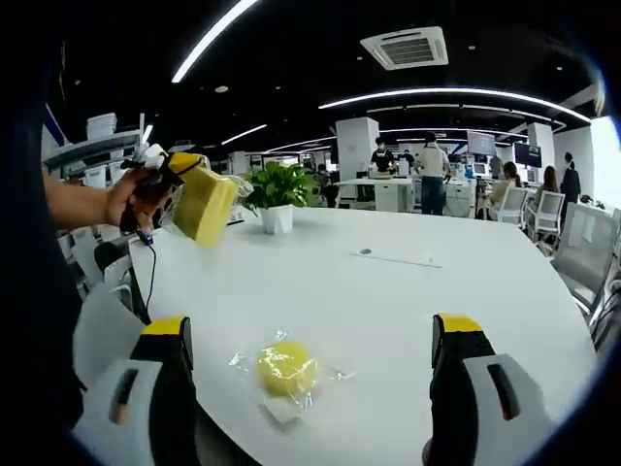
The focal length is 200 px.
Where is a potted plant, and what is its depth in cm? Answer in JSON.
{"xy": [283, 188], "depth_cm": 85.0}
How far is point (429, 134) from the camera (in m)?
2.23
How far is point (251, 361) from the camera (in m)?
0.27
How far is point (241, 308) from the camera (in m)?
0.41
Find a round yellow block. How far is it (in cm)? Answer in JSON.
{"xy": [285, 364], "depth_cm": 22.3}
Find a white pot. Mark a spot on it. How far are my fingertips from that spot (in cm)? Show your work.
Where the fingertips would meet: at (329, 312), depth ≈ 12.8 cm
White pot: at (277, 217), depth ≈ 89.6 cm
Ahead = object depth − fingertip depth = 89.6 − 12.8 = 76.8 cm
Right of the fingertips ≈ -16.6 cm
Down from the fingertips ≈ -10.6 cm
Straight-line distance = √(ahead² + right² + down²) = √(76.8² + (-16.6)² + (-10.6)²) = 79.3 cm
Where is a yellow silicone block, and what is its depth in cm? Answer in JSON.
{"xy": [208, 196], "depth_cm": 20.9}
